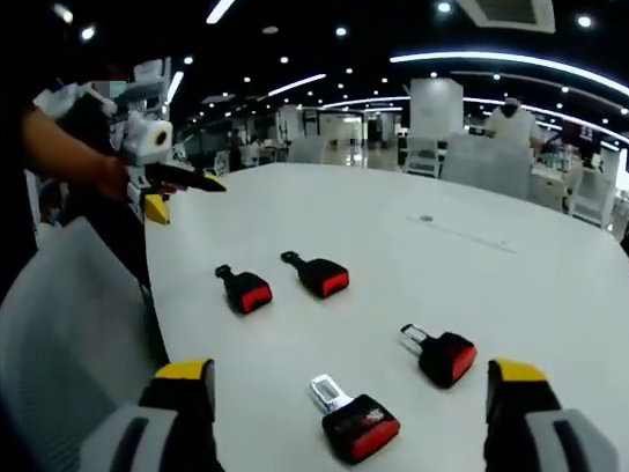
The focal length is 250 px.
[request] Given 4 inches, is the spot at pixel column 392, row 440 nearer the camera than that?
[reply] No.
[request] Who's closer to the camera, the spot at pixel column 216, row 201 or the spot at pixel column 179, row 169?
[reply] spot at pixel column 179, row 169
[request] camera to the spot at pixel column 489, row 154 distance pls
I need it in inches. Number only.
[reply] 34
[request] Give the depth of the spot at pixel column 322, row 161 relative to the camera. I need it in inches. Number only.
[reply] 67
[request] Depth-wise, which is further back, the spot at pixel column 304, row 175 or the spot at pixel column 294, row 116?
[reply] spot at pixel column 294, row 116
